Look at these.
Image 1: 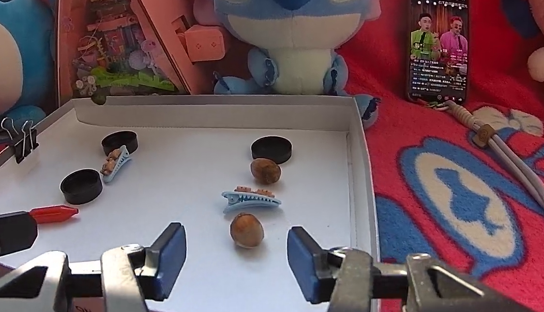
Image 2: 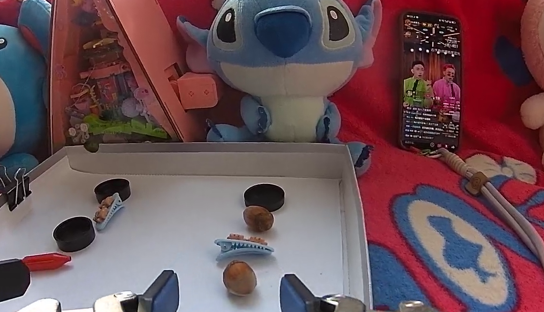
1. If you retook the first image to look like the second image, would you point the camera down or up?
up
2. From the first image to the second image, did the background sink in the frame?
yes
